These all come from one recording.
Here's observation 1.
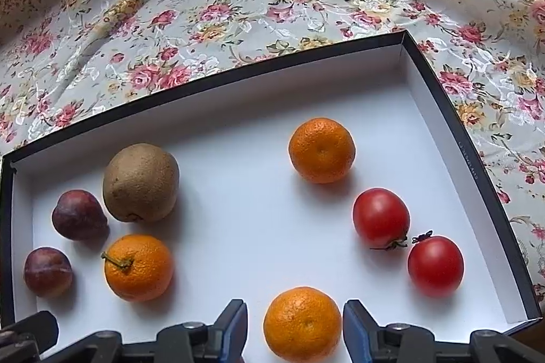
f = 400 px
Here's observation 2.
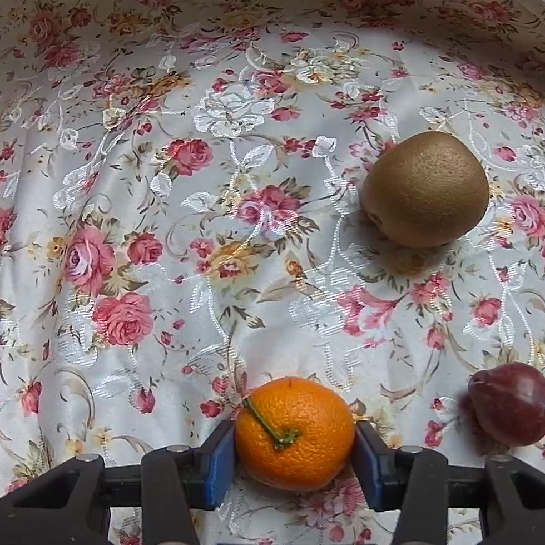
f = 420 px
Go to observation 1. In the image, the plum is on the left.
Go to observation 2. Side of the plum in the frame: right.
